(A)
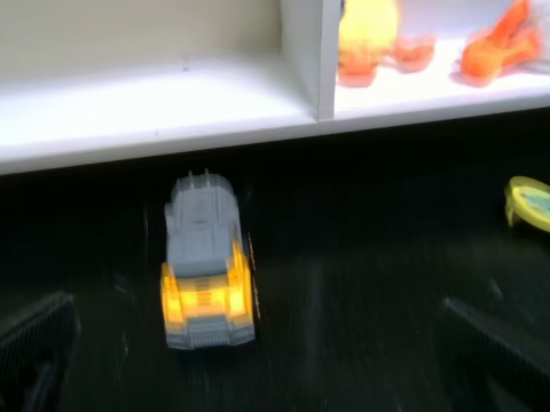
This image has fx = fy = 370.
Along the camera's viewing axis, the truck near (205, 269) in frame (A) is 9 inches out.
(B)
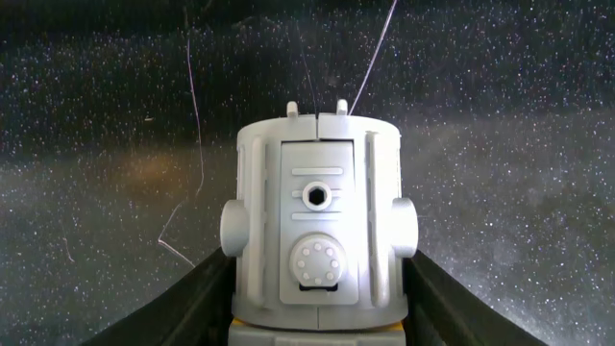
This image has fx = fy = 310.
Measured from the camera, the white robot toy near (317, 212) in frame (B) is 3 inches away.
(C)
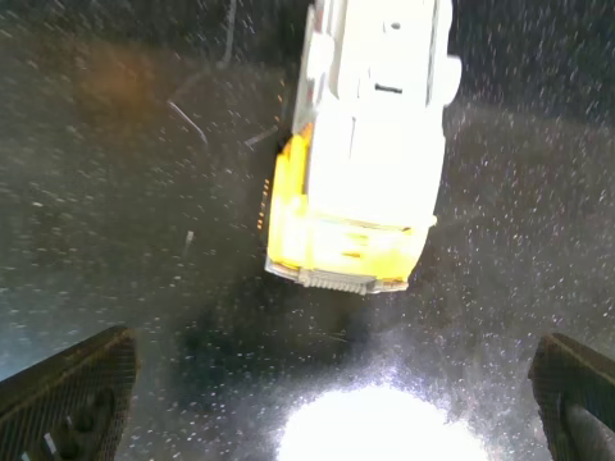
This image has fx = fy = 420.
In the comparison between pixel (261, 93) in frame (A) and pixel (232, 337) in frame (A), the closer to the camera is pixel (232, 337) in frame (A).
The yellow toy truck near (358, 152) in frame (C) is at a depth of 5 inches.
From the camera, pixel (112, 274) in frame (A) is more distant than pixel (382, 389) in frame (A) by 3 inches.
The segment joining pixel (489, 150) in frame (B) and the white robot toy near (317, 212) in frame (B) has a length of 4 inches.
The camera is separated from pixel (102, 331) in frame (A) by 10 inches.
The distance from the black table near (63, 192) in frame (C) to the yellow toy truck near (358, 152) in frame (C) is 5 inches.
